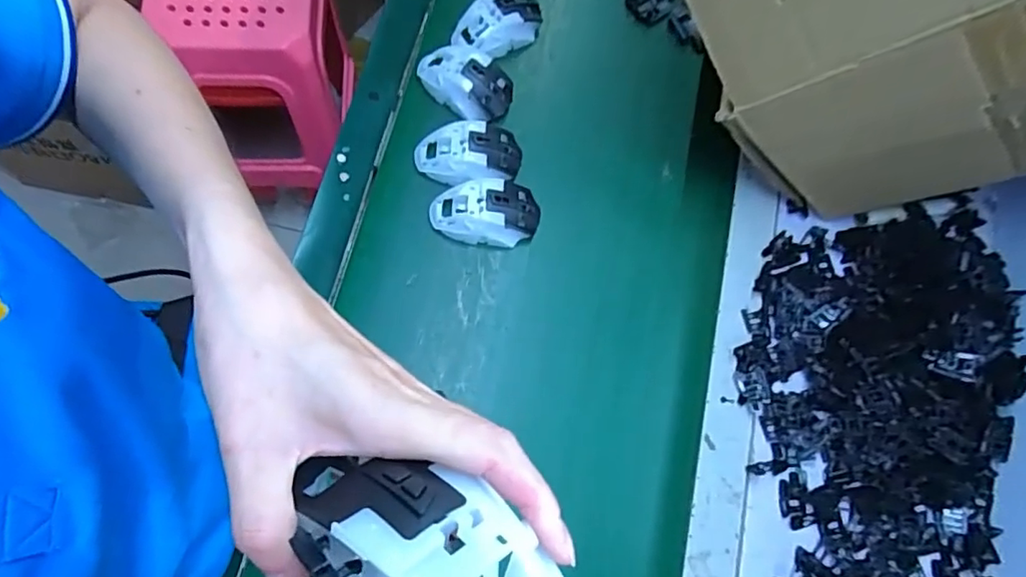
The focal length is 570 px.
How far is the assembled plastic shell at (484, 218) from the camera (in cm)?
62.7
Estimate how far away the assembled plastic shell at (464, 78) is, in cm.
67.1
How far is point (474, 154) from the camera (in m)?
0.623
